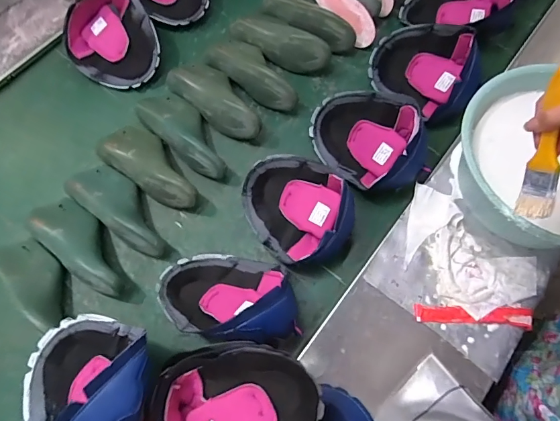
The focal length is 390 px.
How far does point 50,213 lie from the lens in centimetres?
67.4

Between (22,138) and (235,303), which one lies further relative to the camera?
(22,138)

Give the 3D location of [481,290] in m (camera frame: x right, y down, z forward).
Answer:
(0.317, 0.125, 0.623)

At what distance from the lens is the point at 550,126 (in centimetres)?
41.3

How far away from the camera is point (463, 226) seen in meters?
0.67

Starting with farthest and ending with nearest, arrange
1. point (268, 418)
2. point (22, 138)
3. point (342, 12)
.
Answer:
point (342, 12) → point (22, 138) → point (268, 418)

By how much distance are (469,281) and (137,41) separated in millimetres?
745

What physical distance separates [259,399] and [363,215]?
0.36m

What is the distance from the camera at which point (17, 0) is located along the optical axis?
83.5 centimetres

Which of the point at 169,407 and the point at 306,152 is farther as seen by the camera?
the point at 306,152

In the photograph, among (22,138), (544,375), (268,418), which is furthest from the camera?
(22,138)

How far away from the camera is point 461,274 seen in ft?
2.08

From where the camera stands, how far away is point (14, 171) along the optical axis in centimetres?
73.8

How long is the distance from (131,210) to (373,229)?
0.42 metres

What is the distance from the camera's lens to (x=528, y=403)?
58.1 cm

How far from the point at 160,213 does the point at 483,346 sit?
0.57 metres

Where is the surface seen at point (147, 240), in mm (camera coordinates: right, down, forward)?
(-213, 47, 632)

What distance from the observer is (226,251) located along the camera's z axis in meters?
0.68

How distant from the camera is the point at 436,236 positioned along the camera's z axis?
2.172 ft

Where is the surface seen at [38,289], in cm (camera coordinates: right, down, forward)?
(-37.3, 12.2, 60.6)

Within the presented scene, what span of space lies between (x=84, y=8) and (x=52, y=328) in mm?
611

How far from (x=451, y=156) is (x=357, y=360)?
39.7 centimetres
